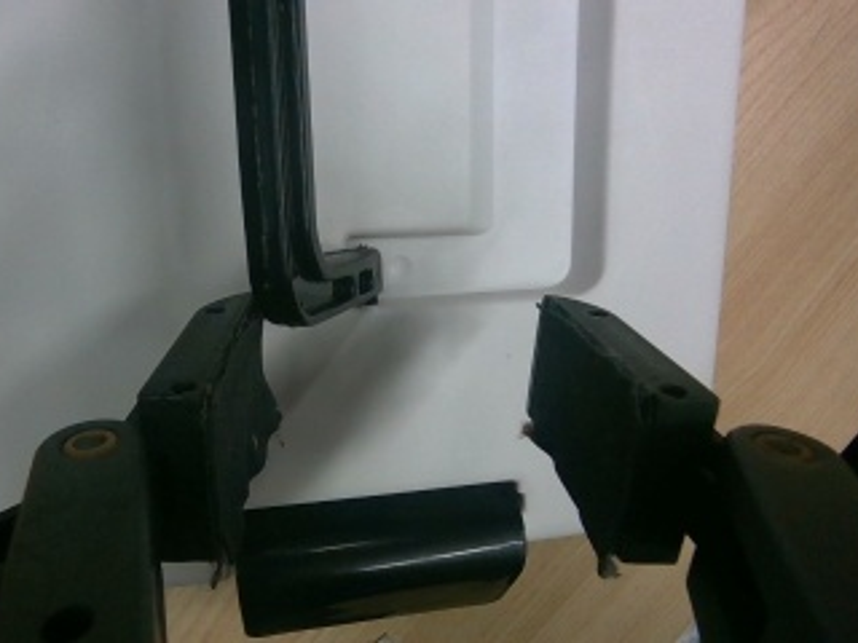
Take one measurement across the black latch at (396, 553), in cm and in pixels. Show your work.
True size ≈ 6.8 cm
Edges: (238, 576), (525, 535)
Size in the image = √((525 − 238)² + (576 − 535)²) = 290 px
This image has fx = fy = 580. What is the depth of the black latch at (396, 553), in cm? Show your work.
Distance from the camera = focal length × true size / size in the image = 580 × 6.8 / 290 = 13.6 cm
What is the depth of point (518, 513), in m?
0.142
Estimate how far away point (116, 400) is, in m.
0.129
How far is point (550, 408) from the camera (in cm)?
9.6
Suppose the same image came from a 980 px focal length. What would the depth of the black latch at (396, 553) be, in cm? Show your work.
Distance from the camera = focal length × true size / size in the image = 980 × 6.8 / 290 = 23.0 cm
